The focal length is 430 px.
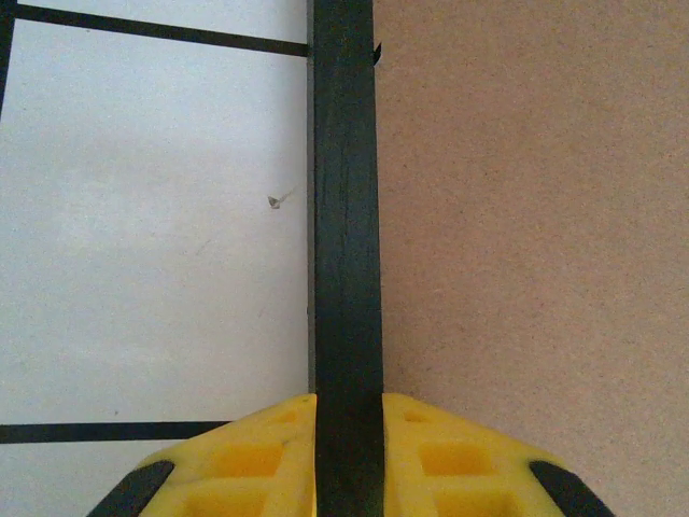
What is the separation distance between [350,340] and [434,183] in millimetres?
52

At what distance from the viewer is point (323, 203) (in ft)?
0.32

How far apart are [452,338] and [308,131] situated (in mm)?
66

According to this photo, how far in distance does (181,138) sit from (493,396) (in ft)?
0.34

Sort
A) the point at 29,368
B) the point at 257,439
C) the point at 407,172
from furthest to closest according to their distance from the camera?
the point at 407,172, the point at 29,368, the point at 257,439

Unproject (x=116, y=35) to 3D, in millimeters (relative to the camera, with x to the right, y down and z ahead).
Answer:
(-57, -57, 106)

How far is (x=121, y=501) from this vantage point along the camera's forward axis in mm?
55

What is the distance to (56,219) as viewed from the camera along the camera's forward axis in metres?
0.10

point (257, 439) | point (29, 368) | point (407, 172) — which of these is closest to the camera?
point (257, 439)

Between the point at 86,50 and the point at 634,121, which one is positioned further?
the point at 634,121

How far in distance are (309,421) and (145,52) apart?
0.320ft

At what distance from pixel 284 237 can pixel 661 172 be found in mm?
119

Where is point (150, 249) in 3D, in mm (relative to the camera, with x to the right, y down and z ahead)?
(-46, -3, 101)

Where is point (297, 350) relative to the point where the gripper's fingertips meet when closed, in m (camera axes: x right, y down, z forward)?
(-0.012, -0.012, 0.011)

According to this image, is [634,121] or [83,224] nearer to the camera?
[83,224]

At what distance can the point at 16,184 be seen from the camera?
3.83 inches

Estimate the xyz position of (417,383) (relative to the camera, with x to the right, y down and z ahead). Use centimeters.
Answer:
(1.9, 3.1, 10.9)

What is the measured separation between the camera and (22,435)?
0.09 meters

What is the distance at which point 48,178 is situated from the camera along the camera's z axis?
0.324 ft

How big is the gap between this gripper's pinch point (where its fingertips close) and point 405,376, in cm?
2.1

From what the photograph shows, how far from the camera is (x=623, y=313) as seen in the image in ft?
0.40

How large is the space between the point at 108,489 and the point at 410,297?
8.3 cm

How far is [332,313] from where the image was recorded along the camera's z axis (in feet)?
0.30

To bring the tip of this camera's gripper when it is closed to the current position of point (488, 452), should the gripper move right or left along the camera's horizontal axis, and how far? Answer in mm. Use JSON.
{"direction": "right", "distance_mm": 22}

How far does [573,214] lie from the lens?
0.12 m

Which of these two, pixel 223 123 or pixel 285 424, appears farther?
pixel 223 123

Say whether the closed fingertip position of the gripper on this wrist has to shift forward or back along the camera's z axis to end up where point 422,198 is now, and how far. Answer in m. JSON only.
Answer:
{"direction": "forward", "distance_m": 0.022}
